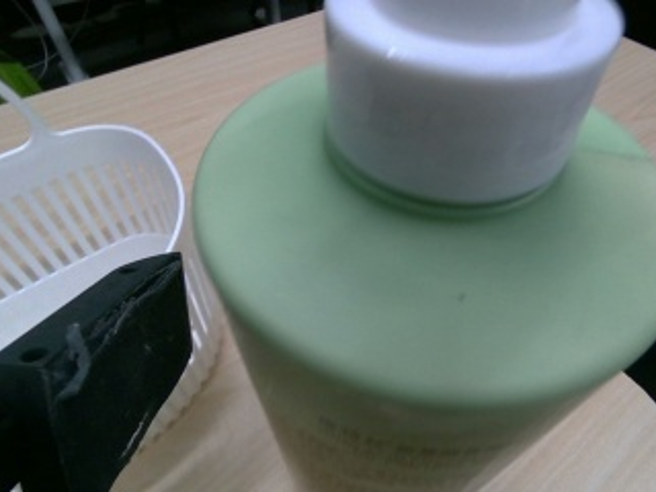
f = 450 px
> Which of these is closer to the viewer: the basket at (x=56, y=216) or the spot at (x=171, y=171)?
the spot at (x=171, y=171)
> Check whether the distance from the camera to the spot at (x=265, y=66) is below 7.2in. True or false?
false
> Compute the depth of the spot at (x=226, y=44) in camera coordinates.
48.4cm
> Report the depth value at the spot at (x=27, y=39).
173.9cm
